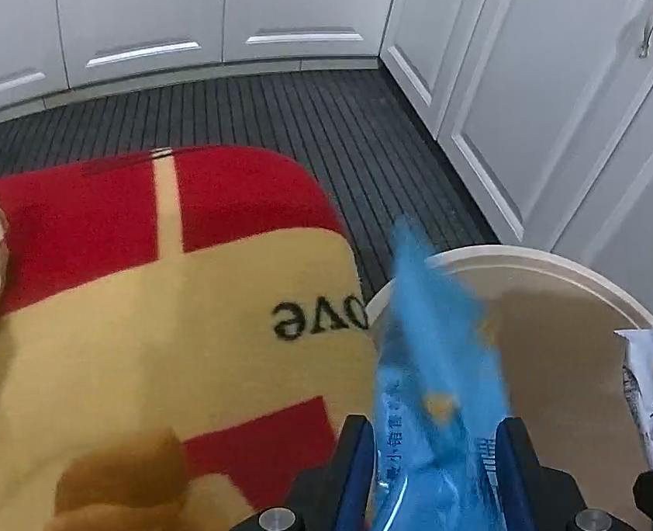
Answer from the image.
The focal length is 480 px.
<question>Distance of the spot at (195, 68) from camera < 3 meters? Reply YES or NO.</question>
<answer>YES</answer>
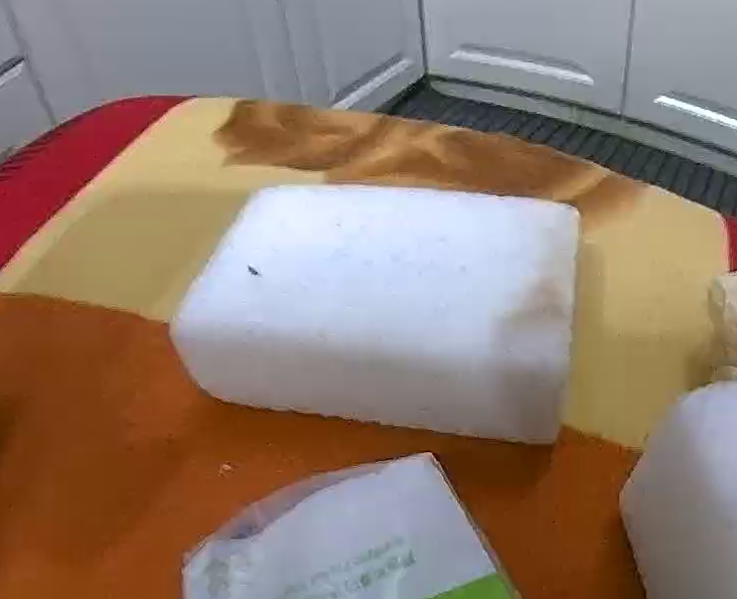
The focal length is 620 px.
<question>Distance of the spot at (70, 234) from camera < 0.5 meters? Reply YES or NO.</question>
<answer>YES</answer>
